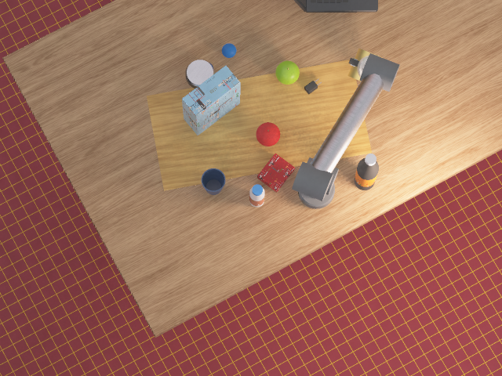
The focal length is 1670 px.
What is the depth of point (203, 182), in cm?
473.2
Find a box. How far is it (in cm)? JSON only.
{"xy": [275, 172], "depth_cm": 477.3}
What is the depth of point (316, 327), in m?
5.405
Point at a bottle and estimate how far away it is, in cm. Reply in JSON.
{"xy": [366, 172], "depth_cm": 463.7}
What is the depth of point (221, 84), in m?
4.659
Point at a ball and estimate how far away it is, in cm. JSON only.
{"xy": [228, 50], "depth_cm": 484.9}
